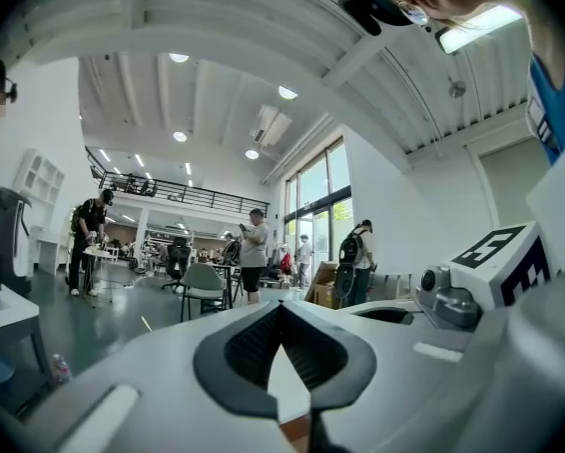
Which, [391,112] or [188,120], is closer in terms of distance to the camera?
[391,112]

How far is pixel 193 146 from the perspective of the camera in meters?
5.749

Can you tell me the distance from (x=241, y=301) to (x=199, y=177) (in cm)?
618.7

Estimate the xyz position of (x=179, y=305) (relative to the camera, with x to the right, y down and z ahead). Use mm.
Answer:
(-1703, 1313, 2024)

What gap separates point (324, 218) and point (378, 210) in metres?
1.898

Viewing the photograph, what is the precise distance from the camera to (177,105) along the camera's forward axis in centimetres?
408.2

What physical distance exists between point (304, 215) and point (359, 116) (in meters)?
3.932

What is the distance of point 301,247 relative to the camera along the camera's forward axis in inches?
192.89

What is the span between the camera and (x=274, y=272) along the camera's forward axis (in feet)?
17.190

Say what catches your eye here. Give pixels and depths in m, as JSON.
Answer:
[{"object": "chair", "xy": [202, 282], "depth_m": 1.385}]

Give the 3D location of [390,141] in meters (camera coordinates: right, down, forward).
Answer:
(1.545, -1.205, 1.715)

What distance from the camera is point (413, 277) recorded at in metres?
1.825

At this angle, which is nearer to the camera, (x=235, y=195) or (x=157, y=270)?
(x=157, y=270)

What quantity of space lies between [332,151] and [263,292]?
15.471ft

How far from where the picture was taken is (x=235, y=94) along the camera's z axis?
3.970m

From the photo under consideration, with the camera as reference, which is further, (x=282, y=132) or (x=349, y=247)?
(x=282, y=132)

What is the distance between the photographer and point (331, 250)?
3883 millimetres

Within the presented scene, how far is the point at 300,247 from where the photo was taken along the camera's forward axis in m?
4.922
